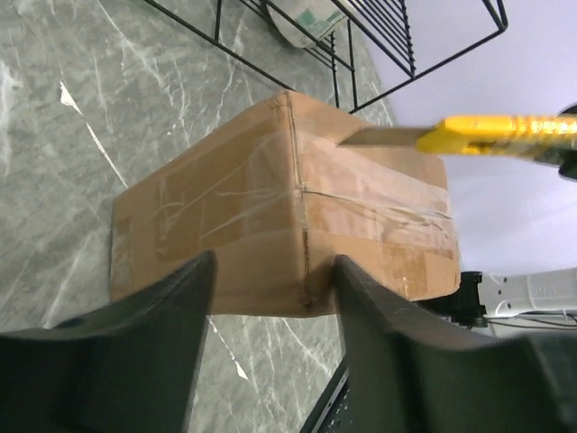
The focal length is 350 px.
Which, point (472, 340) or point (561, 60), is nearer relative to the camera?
point (472, 340)

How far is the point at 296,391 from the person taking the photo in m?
0.415

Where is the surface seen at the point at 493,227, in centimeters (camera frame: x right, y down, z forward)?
(47.3, 2.1, 80.3)

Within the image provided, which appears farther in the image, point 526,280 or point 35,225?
point 526,280

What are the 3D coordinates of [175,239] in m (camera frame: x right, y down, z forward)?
(-0.064, 0.012, 0.202)

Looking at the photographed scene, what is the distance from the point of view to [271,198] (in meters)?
0.146

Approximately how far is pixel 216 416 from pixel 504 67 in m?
0.725

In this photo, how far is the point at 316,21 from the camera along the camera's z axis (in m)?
0.455

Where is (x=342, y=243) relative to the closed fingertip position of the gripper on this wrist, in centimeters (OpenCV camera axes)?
(3.0, -0.7, 0.3)

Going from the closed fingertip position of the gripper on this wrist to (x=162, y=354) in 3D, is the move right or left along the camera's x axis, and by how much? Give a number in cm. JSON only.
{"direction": "left", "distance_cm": 2.6}

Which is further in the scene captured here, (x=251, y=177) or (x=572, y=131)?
(x=251, y=177)

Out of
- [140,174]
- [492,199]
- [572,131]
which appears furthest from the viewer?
[492,199]

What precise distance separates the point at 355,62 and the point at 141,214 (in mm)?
565

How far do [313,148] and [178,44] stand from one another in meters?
0.306

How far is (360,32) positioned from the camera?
27.76 inches

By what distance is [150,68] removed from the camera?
0.350 m

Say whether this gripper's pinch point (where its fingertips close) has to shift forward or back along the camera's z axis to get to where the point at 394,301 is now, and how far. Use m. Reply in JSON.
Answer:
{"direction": "back", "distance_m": 0.057}

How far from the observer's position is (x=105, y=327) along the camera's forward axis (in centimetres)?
7.0

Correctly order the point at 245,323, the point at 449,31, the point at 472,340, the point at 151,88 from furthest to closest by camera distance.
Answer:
1. the point at 449,31
2. the point at 245,323
3. the point at 151,88
4. the point at 472,340

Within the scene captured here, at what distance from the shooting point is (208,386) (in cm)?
33.7

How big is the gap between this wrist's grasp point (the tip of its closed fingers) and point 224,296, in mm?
33

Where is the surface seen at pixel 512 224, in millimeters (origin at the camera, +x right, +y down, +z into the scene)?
(499, 12, 775)

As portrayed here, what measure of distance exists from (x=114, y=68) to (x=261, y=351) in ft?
1.052

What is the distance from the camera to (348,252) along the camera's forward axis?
0.155 metres

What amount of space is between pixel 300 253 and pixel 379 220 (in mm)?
59

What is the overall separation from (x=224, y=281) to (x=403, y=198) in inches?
4.37

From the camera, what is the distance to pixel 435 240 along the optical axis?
22.1cm
